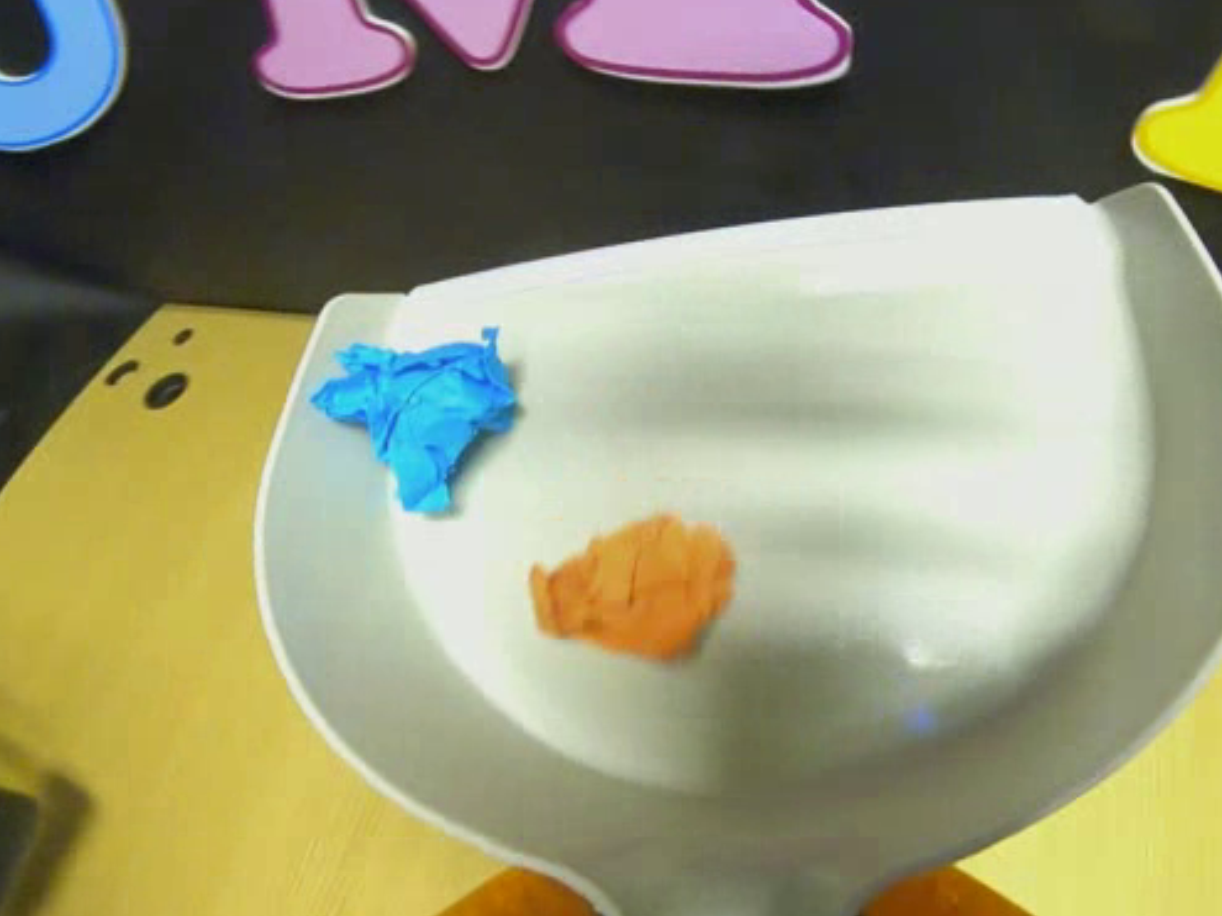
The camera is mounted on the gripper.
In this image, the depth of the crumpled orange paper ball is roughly 17.2 centimetres.
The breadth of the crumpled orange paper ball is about 4.2 centimetres.
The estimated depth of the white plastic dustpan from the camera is 17.3 centimetres.
